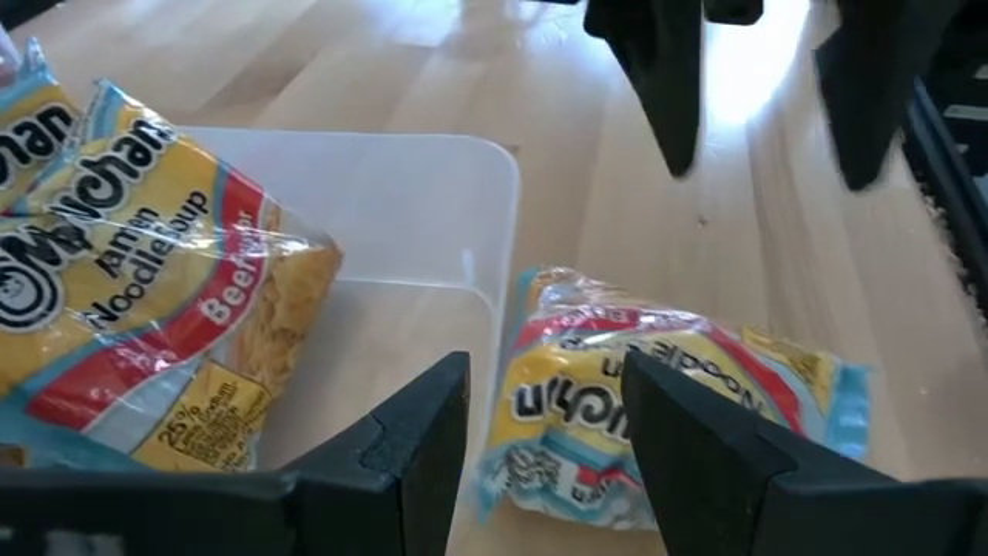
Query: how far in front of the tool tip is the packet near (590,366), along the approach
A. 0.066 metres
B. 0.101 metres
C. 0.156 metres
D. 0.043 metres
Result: D
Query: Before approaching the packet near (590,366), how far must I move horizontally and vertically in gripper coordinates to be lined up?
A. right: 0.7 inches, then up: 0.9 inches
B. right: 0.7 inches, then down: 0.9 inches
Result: B
